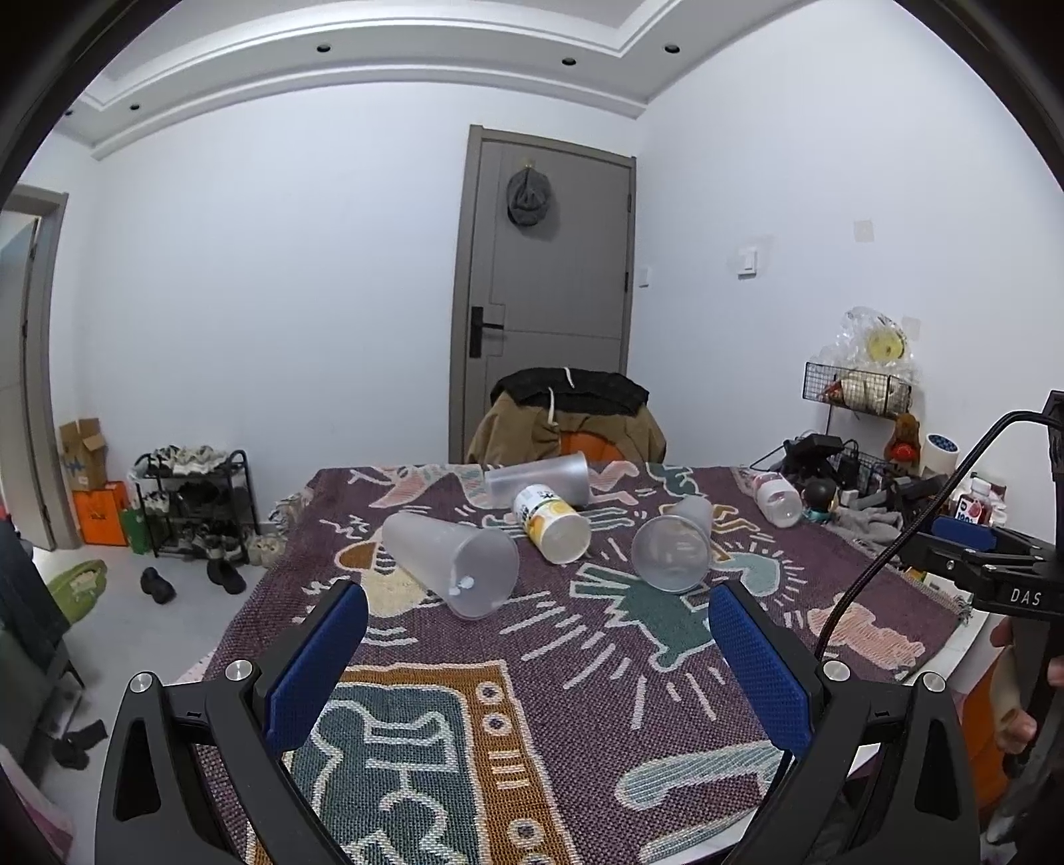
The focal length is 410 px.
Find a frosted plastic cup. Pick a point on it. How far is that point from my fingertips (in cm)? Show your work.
Where the fingertips would meet: at (535, 569), depth ≈ 13.1 cm
Frosted plastic cup: at (463, 563), depth ≈ 34.2 cm
Forward = object depth - fingertip depth = 34.2 - 13.1 = 21.1 cm
Right of the fingertips ≈ -6.2 cm
Down from the fingertips ≈ 5.2 cm
Distance = √(forward² + right² + down²) = √(21.1² + (-6.2)² + 5.2²) = 22.6 cm
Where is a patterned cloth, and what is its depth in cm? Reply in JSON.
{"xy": [585, 722], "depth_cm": 24.8}
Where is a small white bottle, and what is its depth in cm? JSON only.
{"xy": [777, 500], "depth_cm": 57.7}
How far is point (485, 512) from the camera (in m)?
0.60
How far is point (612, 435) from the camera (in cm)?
128.6
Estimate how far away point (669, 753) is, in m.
0.22
